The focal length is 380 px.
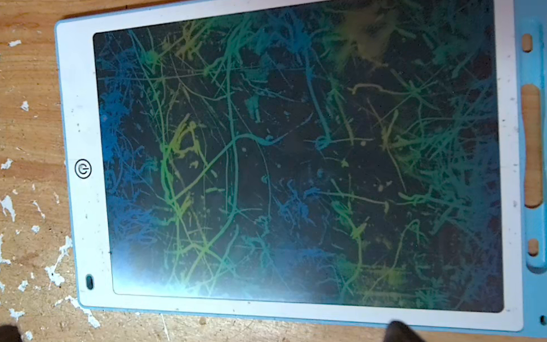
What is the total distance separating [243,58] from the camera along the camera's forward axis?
0.745 ft

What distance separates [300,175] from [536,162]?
120 millimetres

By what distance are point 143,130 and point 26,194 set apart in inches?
4.19

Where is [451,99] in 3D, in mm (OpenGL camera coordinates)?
(93, 37, -223)

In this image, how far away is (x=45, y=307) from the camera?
26.7 cm

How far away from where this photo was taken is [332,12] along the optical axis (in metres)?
0.220

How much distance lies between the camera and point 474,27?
0.712 ft

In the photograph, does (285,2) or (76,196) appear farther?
(76,196)

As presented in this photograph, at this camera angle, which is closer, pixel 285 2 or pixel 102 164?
pixel 285 2

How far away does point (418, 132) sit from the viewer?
0.227 meters

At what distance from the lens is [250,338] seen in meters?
0.257

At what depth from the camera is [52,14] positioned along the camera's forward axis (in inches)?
9.20

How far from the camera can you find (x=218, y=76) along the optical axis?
0.754 feet

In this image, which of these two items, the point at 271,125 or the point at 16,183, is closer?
the point at 271,125

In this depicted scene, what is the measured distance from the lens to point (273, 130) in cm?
23.2

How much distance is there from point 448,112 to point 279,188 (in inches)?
3.92

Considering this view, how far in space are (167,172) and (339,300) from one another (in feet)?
0.416

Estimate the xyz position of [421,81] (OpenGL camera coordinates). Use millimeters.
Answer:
(79, 47, -223)

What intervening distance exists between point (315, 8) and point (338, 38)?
0.068 ft

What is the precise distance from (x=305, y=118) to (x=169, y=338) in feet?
0.543

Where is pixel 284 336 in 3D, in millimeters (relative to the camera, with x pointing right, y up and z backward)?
(4, -96, -255)
